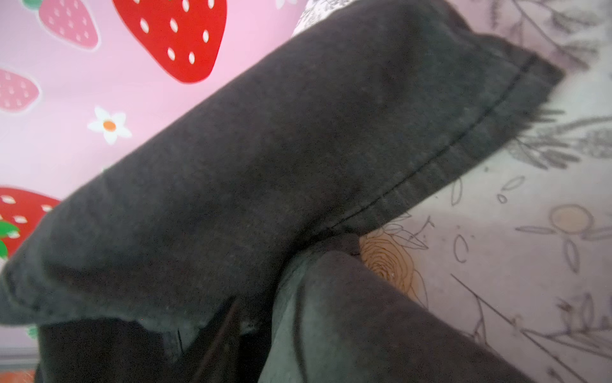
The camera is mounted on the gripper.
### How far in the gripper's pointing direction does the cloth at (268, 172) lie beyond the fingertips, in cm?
4.0

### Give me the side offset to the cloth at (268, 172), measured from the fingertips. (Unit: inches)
left by 0.6

